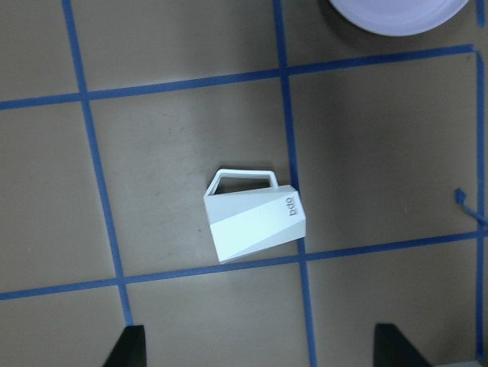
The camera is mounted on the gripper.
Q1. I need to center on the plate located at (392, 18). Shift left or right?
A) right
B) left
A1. A)

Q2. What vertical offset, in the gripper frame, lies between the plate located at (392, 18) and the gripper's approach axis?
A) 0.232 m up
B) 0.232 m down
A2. A)

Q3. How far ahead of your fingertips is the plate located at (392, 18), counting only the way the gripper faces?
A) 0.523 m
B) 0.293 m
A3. B)

